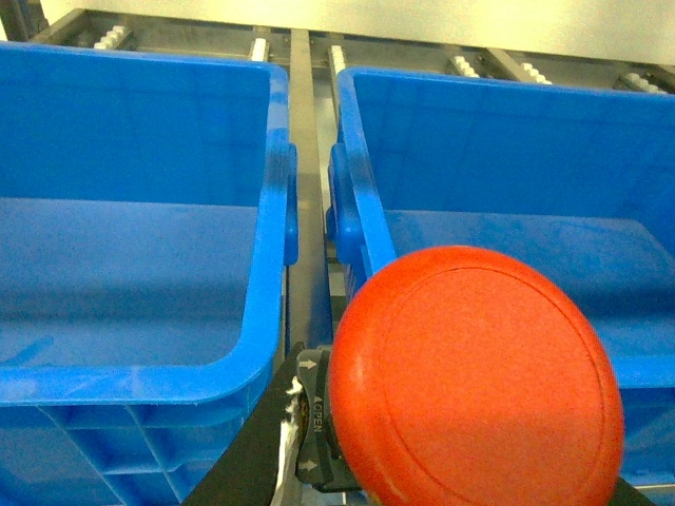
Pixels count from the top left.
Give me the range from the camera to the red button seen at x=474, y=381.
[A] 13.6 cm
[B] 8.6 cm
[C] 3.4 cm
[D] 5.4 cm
[D] 5.4 cm
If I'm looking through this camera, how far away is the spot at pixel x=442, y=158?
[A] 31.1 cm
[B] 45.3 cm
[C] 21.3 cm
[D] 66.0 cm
[B] 45.3 cm
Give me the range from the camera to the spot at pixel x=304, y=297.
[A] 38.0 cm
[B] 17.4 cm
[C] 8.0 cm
[A] 38.0 cm
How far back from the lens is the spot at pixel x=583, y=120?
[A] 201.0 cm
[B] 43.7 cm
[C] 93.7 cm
[B] 43.7 cm
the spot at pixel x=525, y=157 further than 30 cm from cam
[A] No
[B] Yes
[B] Yes
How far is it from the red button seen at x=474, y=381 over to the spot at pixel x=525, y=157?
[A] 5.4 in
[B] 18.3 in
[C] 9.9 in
[B] 18.3 in
